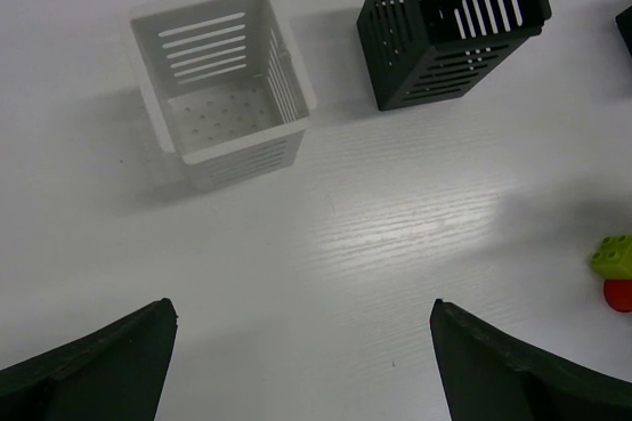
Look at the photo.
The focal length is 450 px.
Operator: Is less or more of the yellow-green lego at [622, 256] found on the photo's left half than on its right half?
Robot: less
Operator: As a diptych made by cutting this image in two, which panel omits the yellow-green lego at [622, 256], left or right?
Robot: left
